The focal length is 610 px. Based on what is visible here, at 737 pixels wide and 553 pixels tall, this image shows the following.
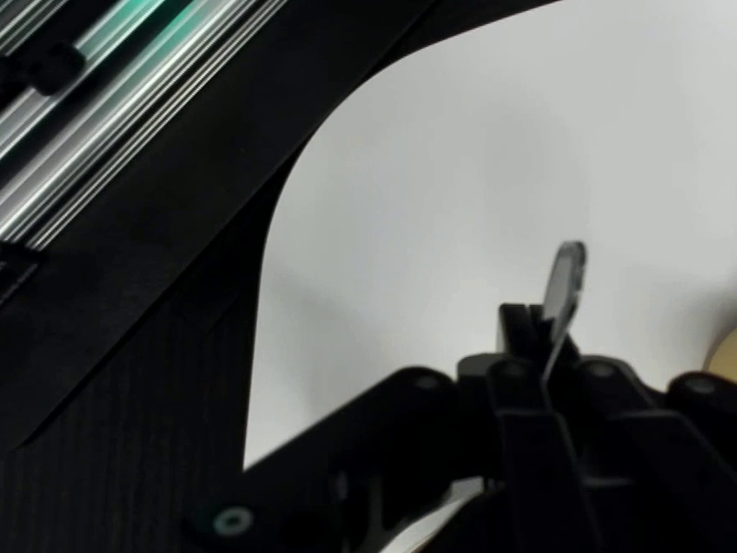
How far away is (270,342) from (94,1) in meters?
0.186

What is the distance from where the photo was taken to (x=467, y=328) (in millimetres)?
306

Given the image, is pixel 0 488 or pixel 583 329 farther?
pixel 0 488

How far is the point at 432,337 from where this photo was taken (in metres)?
0.304

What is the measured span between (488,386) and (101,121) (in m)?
0.223

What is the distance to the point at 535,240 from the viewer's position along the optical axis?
31.2cm

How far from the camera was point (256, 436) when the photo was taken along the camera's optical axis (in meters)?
0.297

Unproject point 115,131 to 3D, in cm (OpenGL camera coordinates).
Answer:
(-11.0, 6.4, -27.4)

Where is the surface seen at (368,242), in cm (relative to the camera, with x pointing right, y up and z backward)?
(0.0, 1.7, -30.8)

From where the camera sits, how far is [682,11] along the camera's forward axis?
0.332 m

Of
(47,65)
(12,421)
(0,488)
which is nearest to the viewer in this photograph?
(47,65)

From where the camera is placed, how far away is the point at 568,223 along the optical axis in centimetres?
31.4

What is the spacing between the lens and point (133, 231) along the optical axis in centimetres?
30.2

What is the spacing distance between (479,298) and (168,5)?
7.89 inches

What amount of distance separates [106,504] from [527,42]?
0.989 metres

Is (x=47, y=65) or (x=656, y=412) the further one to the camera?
(x=47, y=65)

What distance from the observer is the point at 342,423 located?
0.109 metres

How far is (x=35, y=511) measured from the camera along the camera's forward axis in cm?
100.9

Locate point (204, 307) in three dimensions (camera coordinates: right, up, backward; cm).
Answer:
(-27.5, -5.2, -104.5)

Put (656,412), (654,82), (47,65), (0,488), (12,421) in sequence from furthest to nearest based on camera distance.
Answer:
(0,488)
(654,82)
(12,421)
(47,65)
(656,412)

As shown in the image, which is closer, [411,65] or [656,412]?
[656,412]

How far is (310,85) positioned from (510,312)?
0.203 meters

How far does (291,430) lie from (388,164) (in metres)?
0.142
